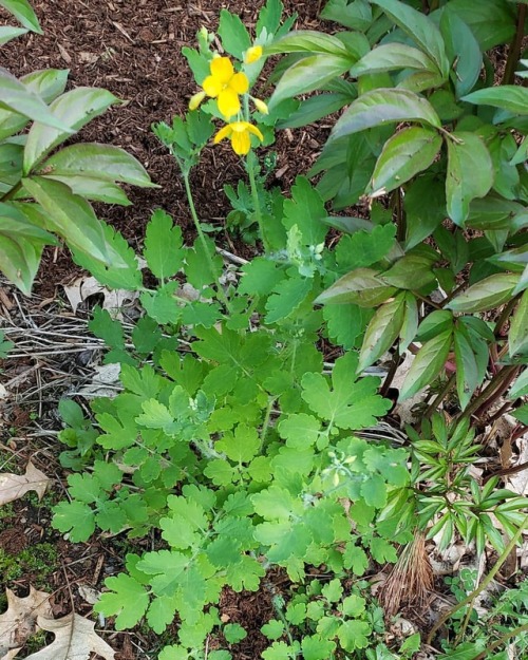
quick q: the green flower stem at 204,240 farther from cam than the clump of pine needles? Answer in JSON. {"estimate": false}
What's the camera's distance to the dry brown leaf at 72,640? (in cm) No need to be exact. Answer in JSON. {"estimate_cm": 109}
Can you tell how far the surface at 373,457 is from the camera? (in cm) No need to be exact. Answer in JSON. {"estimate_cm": 93}
